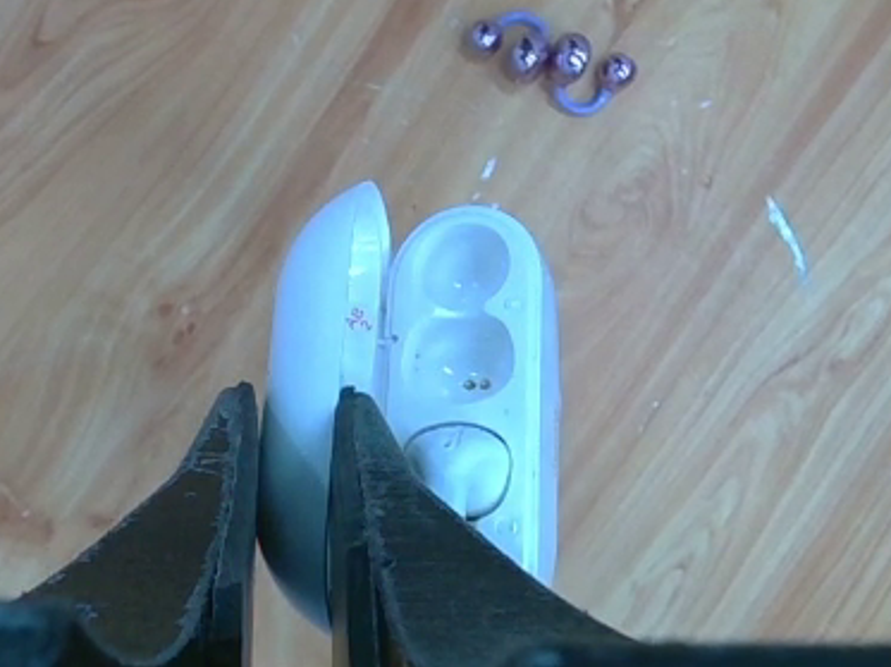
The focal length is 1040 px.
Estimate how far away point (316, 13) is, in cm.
37.5
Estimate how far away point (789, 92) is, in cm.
36.3
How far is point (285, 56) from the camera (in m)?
0.374
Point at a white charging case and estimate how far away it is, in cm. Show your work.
Pixel: (421, 328)
Endpoints: (267, 401), (560, 410)
Span in the image = √((560 − 267)² + (410 − 401)²) = 293 px
Actual span ≈ 4.3 cm
Distance = focal length × actual span / span in the image = 1040 × 4.3 / 293 = 15.3 cm
